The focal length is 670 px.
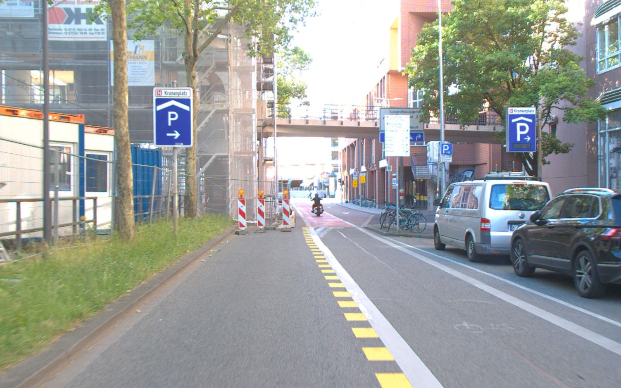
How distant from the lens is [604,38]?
27.7 metres

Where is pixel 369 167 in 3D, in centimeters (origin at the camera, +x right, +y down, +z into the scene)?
(606, -265, 6828)

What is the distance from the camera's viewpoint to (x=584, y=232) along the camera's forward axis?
10.3 m

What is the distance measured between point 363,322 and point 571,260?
464cm

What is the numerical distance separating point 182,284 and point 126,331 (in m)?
3.92

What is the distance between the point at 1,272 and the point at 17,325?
402cm

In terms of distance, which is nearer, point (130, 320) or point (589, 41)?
point (130, 320)

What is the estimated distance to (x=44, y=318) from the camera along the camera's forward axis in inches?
256

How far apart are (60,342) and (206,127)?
30.7 metres

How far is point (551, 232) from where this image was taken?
11.8 metres

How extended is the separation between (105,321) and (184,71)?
2705cm

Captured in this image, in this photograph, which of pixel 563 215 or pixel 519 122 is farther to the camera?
pixel 519 122

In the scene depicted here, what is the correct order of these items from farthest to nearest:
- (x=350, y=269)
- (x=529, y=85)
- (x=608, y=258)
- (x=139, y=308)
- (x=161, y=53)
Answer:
(x=161, y=53) > (x=529, y=85) > (x=350, y=269) > (x=608, y=258) > (x=139, y=308)

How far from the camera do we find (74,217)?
15533 millimetres

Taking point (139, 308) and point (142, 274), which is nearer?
point (139, 308)

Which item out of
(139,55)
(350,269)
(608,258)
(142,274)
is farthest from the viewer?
(139,55)

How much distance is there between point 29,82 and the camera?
37091 millimetres

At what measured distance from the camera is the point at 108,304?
8.39 metres

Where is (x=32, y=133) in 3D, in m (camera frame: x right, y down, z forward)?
(-6.01, -1.24, 14.58)

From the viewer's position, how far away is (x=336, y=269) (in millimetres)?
13594

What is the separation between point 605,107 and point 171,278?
71.2 ft

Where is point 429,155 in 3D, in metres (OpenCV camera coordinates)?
(9.57, -2.97, 53.65)

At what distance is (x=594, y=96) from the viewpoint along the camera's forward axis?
92.2 feet
